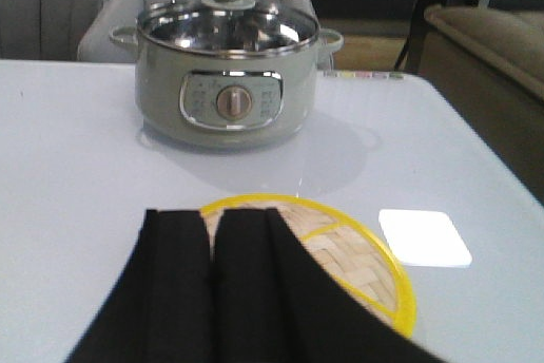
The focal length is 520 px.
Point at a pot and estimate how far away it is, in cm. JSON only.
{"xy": [227, 69], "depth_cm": 58.4}
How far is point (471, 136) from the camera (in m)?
0.72
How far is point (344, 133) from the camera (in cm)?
71.7
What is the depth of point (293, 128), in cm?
65.5
